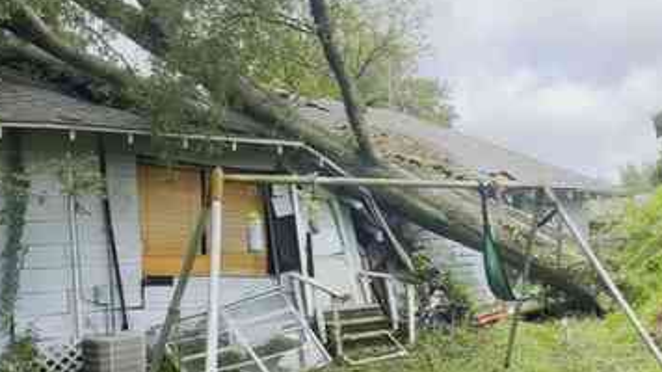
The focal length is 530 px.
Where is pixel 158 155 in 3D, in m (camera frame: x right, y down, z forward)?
(-2.02, -0.32, 7.24)

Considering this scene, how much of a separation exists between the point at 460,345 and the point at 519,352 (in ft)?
3.02

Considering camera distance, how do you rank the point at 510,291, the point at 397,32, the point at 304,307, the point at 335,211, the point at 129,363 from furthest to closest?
the point at 397,32, the point at 335,211, the point at 304,307, the point at 129,363, the point at 510,291

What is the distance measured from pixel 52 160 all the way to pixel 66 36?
5.52 ft

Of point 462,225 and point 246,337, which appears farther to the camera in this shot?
point 462,225

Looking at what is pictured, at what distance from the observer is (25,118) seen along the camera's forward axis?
21.6 feet

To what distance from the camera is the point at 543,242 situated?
798 centimetres

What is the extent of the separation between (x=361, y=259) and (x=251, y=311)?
2.43m

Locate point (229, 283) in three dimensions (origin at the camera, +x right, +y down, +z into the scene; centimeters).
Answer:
(-130, 137, 756)

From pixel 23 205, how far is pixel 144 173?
1.32 m

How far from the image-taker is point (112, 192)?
282 inches

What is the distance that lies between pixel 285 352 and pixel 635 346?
14.3 feet

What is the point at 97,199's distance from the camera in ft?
23.4

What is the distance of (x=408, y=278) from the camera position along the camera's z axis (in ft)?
26.2

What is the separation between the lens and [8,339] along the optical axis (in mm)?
6531

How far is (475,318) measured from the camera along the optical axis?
8.05 m

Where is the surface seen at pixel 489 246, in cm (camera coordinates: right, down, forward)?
(149, 56, 471)

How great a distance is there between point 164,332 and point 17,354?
3026 millimetres

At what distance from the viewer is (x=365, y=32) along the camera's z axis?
2016 cm

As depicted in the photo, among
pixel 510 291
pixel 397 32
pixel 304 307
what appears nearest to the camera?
pixel 510 291

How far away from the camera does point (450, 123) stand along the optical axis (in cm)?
3052

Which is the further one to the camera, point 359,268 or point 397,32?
point 397,32
